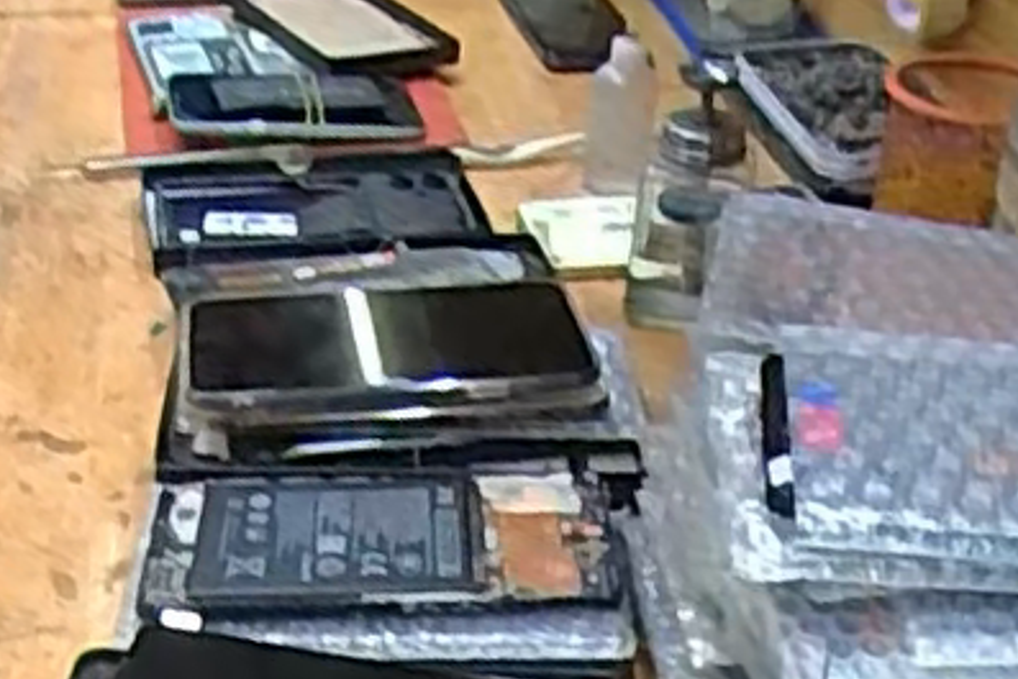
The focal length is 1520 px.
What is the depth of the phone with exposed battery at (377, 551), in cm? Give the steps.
Edges: (144, 554), (614, 546)
Real size ~ 16.6 cm
Apparent size = sqrt((614 - 144)**2 + (554 - 546)**2) = 470 px
Depth = focal length * real size / apparent size = 1520 * 16.6 / 470 = 53.7 cm
